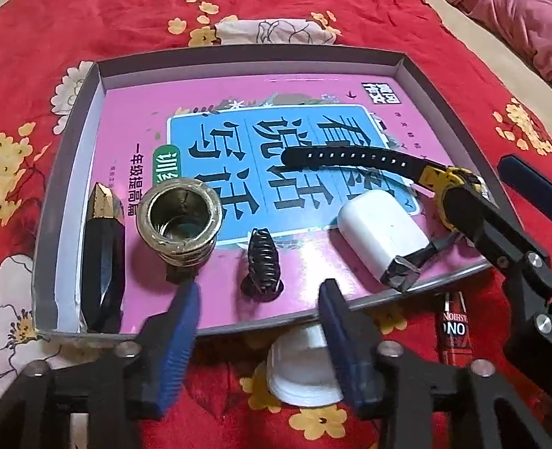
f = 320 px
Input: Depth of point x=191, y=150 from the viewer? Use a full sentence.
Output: Measured from the camera, point x=191, y=150 is 217 mm away.
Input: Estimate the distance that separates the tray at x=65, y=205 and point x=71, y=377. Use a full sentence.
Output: The direct distance between the tray at x=65, y=205 and point x=71, y=377 works out to 138 mm.
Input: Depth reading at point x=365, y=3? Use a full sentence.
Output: Relative to the camera, point x=365, y=3 sits at a depth of 411 mm.
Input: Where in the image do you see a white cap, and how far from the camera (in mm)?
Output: x=301, y=366, 142 mm
